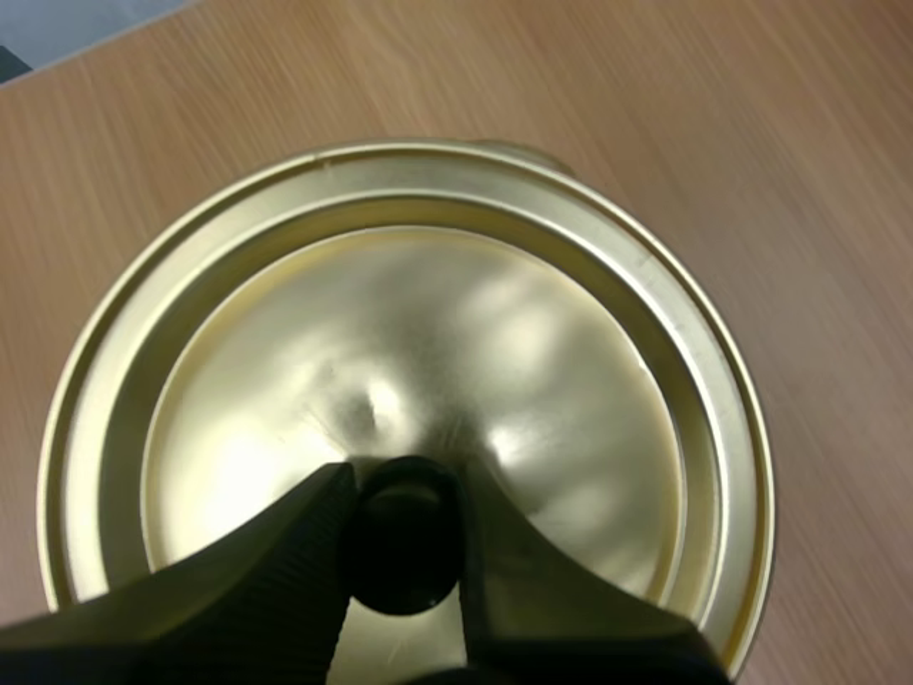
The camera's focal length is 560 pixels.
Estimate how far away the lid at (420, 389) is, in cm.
13.8
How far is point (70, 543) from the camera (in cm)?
13.4
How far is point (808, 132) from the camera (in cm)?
26.1
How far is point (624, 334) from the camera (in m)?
0.147
